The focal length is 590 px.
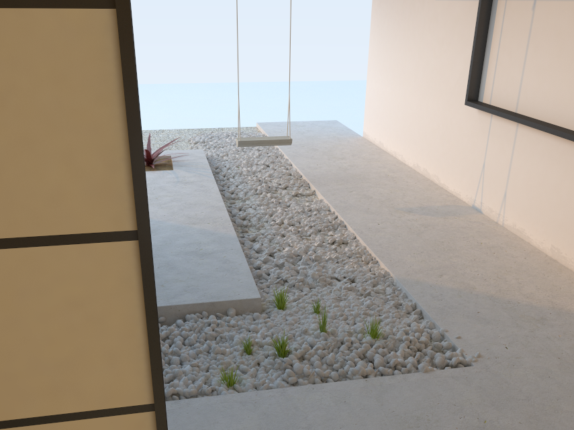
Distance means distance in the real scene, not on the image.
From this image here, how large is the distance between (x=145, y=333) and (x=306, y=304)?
7.86 ft

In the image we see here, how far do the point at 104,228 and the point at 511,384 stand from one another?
2207 millimetres

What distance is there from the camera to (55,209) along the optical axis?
69 cm

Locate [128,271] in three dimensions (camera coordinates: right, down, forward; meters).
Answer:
(-0.20, 0.07, 0.74)

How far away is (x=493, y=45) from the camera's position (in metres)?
4.30

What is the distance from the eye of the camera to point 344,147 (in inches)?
258

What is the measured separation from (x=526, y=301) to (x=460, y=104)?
2119 mm

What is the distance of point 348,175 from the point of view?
5487 millimetres

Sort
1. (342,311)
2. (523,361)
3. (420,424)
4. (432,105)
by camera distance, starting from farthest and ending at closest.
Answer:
(432,105)
(342,311)
(523,361)
(420,424)

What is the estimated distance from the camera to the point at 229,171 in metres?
5.65

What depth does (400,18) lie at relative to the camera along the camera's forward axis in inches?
232

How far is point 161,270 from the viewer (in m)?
3.34

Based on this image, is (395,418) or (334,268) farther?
(334,268)

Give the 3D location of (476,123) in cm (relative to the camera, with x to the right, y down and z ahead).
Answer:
(143, -68, 458)

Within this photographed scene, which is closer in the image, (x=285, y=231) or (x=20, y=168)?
(x=20, y=168)

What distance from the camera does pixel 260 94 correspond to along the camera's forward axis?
14978 mm

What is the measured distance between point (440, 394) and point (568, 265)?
65.9 inches

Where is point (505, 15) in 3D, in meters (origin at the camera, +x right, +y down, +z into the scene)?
(1.46, -1.33, 4.16)

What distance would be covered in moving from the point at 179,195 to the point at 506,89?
8.13 feet

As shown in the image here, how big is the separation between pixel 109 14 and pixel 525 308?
2923mm

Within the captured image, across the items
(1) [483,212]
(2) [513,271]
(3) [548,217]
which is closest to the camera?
(2) [513,271]

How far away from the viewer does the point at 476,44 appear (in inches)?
172

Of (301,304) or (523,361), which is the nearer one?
(523,361)
